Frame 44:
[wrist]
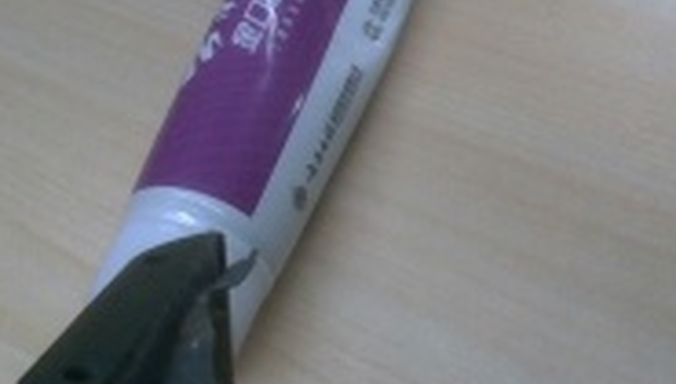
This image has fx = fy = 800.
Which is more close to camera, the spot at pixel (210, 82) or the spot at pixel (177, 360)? the spot at pixel (177, 360)
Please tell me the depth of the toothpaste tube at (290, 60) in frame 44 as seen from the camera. 15.9 centimetres
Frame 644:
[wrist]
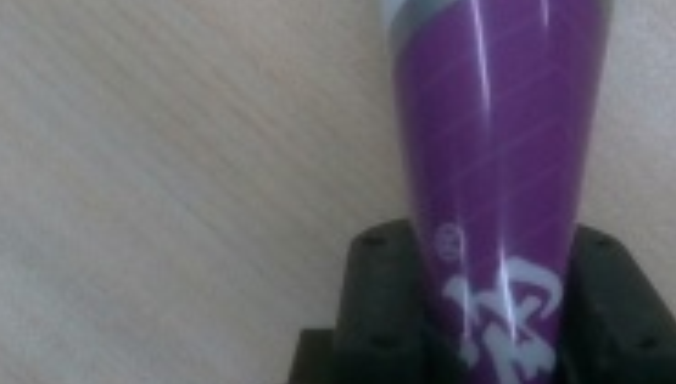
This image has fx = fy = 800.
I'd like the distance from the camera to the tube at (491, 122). 7.3 centimetres
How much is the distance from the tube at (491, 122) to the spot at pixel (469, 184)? 0.6 centimetres
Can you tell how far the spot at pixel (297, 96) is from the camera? 11.2 centimetres
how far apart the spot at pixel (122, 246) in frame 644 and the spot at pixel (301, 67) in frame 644 3.7 centimetres
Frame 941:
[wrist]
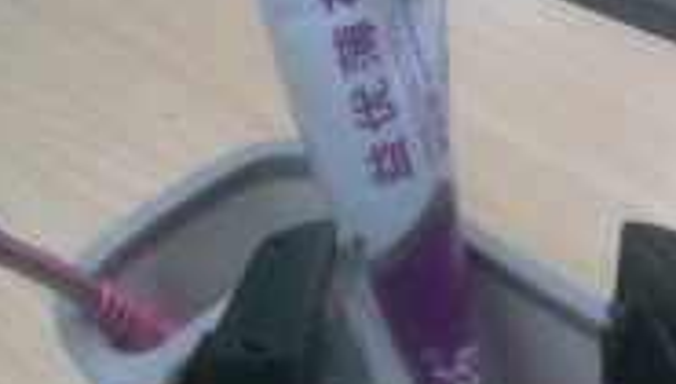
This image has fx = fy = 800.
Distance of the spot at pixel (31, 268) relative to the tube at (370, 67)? 6.8 centimetres
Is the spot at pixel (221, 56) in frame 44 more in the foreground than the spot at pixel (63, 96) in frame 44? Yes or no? yes
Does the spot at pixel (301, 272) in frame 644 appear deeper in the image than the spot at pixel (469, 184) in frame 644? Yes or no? yes
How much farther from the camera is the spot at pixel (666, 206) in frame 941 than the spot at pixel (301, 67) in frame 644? 21.0 centimetres
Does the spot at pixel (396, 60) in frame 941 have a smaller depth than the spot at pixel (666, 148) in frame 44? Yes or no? yes
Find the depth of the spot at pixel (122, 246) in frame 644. 11.7 centimetres
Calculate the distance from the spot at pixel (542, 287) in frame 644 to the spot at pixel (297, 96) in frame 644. 4.9 centimetres
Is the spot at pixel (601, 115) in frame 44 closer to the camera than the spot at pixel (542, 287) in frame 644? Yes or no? no
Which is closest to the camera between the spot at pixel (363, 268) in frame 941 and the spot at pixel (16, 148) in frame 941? the spot at pixel (363, 268) in frame 941
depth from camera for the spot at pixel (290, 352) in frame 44 15.1 centimetres
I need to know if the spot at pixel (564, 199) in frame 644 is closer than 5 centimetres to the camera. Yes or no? no
